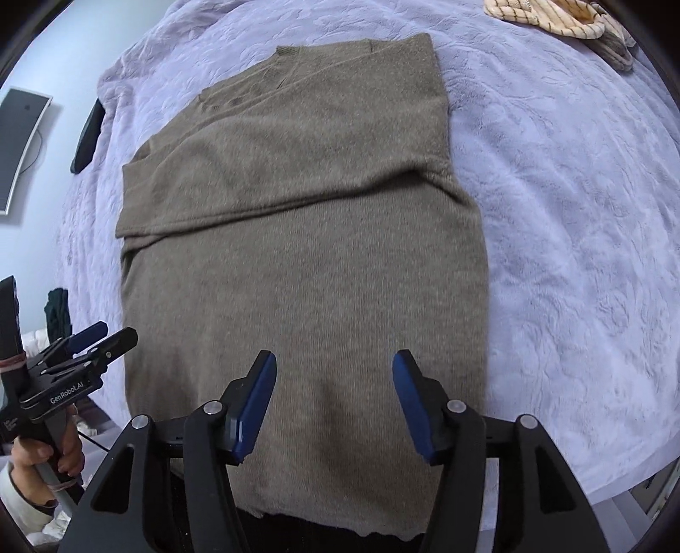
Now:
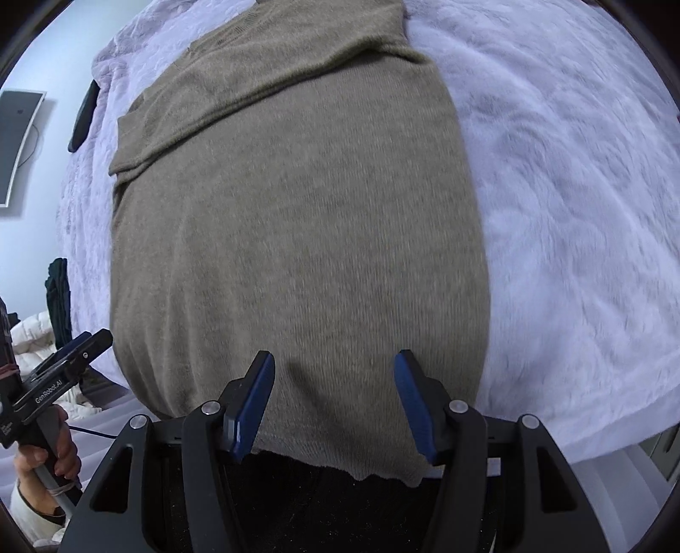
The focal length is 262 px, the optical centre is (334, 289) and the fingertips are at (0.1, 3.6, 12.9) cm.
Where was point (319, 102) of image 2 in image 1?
[354, 239]
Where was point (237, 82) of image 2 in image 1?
[259, 179]
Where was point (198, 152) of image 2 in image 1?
[218, 252]
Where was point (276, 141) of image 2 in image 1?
[307, 277]
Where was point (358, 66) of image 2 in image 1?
[396, 191]
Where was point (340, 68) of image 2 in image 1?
[377, 190]
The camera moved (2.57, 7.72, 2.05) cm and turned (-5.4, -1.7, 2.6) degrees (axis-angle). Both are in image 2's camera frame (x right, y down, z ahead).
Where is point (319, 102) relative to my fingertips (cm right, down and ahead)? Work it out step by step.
Same point in image 1: (354, 239)
Lens distortion: too large to triangulate
Depth by eye ≈ 14.4 cm
Right of the camera ≈ -1.0 cm
Down from the camera ≈ -12.7 cm
Offset = (right, down, depth) - fingertips = (-1.0, -12.7, 14.4) - (0.1, 3.6, 12.9) = (-1.1, -16.3, 1.5) cm
If I closed now, would that point be between the fingertips? no
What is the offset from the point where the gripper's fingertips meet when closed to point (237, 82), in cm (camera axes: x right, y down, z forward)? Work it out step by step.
Same point in image 1: (259, 179)
Lens distortion: too large to triangulate
Depth by eye ≈ 16.8 cm
Right of the camera ≈ -8.7 cm
Down from the camera ≈ -18.7 cm
Offset = (right, down, depth) - fingertips = (-8.7, -18.7, 16.8) - (0.1, 3.6, 12.9) = (-8.8, -22.3, 3.9) cm
If I closed now, would that point be between the fingertips? no
